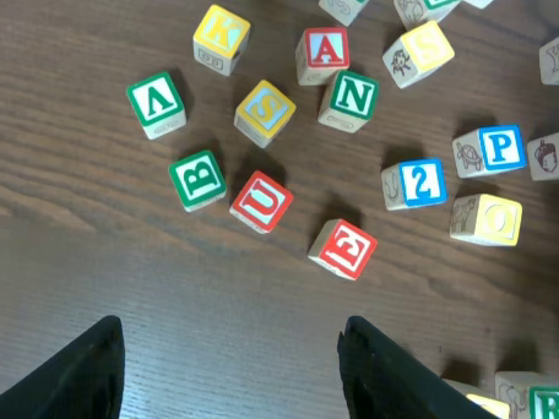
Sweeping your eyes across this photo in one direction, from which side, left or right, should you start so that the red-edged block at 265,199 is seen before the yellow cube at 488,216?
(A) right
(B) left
B
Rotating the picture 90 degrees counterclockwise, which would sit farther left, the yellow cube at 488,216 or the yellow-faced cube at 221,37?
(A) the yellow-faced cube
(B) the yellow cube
A
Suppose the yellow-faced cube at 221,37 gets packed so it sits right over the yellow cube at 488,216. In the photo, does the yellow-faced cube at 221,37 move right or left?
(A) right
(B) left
A
